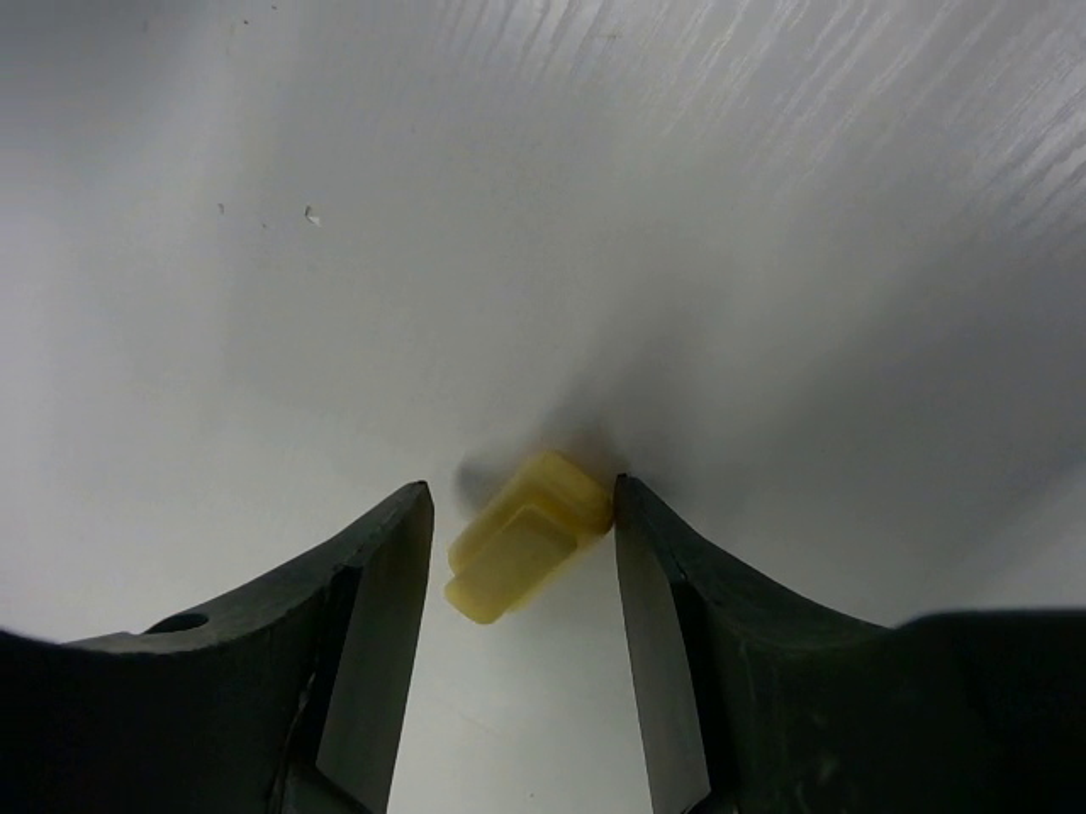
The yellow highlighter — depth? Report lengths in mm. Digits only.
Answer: 143
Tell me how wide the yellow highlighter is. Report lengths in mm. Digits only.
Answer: 21
